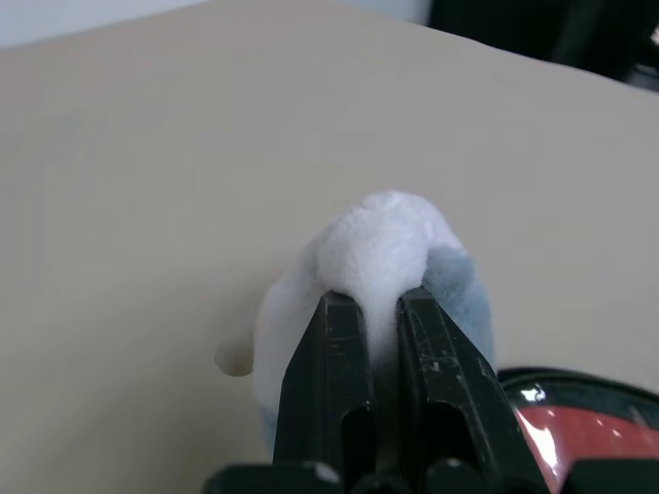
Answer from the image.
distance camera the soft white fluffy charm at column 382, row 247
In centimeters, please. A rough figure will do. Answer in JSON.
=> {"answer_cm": 9}
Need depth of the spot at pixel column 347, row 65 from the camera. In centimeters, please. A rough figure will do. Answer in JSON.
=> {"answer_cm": 41}
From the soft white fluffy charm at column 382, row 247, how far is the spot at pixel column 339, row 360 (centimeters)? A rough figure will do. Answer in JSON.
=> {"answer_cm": 3}
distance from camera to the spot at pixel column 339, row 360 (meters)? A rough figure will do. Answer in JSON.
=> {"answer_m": 0.06}
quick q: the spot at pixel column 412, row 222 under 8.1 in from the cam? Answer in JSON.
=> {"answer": true}
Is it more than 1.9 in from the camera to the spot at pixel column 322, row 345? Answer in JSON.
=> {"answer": true}
